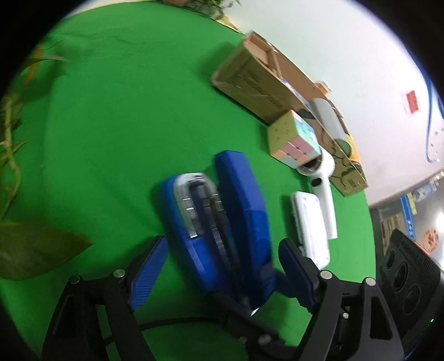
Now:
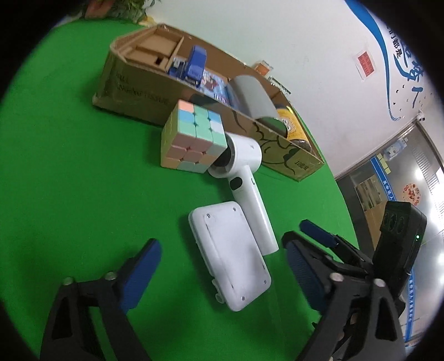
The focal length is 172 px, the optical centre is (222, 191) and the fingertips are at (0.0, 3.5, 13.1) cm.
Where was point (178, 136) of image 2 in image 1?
[297, 138]
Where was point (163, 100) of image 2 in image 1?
[279, 105]
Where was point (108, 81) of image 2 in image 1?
[237, 73]
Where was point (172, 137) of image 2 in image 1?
[290, 136]
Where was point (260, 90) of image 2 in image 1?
[333, 115]
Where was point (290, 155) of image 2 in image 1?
[347, 173]
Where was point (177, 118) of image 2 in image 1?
[294, 124]
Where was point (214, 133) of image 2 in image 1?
[313, 142]
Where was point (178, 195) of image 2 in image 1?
[280, 179]
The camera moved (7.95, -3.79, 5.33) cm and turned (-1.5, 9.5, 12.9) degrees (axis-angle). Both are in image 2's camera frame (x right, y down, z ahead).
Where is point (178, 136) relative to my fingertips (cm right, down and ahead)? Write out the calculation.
Same point in image 1: (297, 138)
Lens distortion: too large to triangulate
Estimated depth ≈ 14.4 cm
Right of the camera ≈ -3.9 cm
Down from the camera ≈ -4.9 cm
From the fingertips = (right, down, depth) - fingertips = (-3.9, -4.9, 14.4) - (0.0, 3.5, 13.1) = (-3.9, -8.4, 1.3) cm
Is that point where the fingertips would close? no
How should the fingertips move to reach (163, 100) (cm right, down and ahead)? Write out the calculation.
Same point in image 1: (279, 105)
Lens distortion: too large to triangulate
Estimated depth ≈ 16.1 cm
Right of the camera ≈ -6.5 cm
Down from the camera ≈ -10.0 cm
From the fingertips = (right, down, depth) - fingertips = (-6.5, -10.0, 16.1) - (0.0, 3.5, 13.1) = (-6.5, -13.5, 3.0) cm
Is that point where the fingertips would close? no
